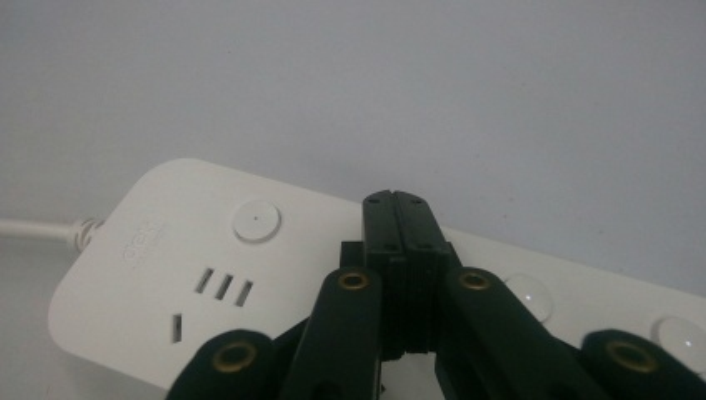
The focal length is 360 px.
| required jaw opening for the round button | 1.5 cm. |
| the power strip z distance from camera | 10.6 cm. |
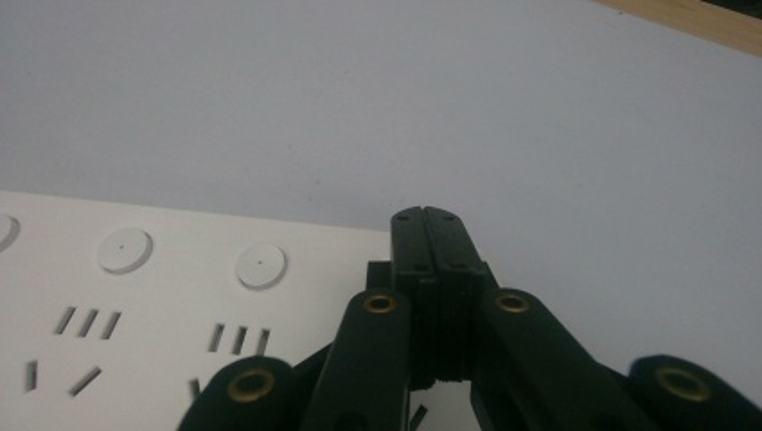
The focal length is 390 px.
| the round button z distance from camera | 11.4 cm. |
